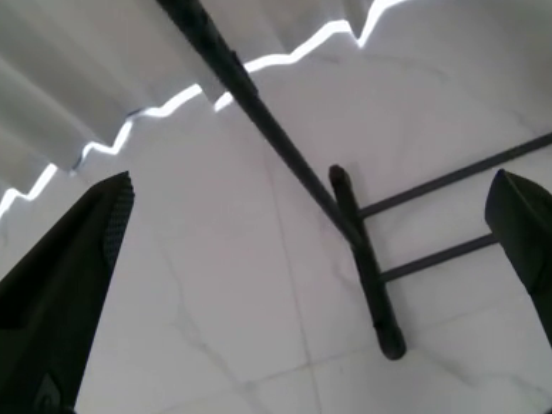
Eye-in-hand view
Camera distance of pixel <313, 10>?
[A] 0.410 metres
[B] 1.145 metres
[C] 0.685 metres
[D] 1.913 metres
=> [B]
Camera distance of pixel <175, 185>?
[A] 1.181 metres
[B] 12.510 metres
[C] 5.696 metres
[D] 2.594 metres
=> [A]
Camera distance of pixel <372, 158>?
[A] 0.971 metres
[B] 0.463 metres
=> [A]
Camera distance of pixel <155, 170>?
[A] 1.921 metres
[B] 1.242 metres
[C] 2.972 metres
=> [B]
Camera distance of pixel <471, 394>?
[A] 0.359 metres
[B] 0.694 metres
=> [B]
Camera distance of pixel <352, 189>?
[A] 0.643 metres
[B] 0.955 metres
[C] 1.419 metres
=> [B]
